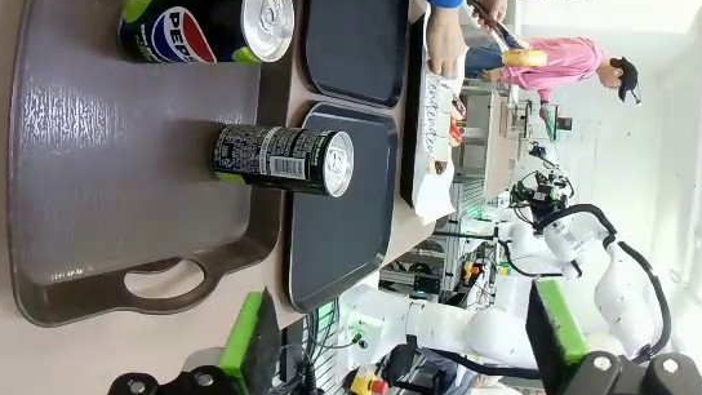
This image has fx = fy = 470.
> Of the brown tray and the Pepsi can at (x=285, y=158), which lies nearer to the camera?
brown tray
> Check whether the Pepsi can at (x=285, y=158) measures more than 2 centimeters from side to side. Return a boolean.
true
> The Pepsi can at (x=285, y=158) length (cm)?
12.0
